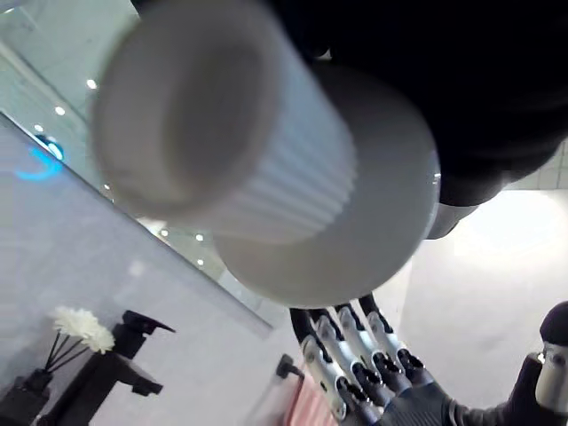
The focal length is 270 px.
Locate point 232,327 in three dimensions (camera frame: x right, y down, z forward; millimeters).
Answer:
(-140, 240, 610)

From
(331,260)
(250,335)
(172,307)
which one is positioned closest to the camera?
(331,260)

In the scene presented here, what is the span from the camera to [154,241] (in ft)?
1.523

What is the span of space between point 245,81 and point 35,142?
0.416m

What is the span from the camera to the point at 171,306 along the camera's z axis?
496 millimetres

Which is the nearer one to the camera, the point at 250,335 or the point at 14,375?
the point at 14,375

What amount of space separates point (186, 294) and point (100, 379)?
20.0cm

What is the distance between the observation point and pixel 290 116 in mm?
76

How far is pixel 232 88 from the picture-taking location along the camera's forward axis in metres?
0.078

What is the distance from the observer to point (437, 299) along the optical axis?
3.884 ft

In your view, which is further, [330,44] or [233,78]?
[330,44]

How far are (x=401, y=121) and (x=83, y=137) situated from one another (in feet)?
1.464

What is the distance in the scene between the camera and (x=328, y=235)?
0.110 metres

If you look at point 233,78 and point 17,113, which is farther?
point 17,113

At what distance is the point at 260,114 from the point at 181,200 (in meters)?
0.034

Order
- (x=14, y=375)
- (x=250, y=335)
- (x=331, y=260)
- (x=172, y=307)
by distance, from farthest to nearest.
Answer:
(x=250, y=335) > (x=172, y=307) > (x=14, y=375) > (x=331, y=260)

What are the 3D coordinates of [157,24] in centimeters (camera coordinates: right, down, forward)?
(-3.9, -5.7, 7.5)

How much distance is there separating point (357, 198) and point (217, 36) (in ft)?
0.233

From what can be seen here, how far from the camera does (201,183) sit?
0.077m

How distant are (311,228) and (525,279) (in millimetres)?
1441

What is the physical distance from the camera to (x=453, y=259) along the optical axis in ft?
4.191

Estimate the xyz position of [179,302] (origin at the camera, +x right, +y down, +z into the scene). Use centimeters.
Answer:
(-21.7, 15.2, 50.8)

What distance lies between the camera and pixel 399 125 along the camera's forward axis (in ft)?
0.283
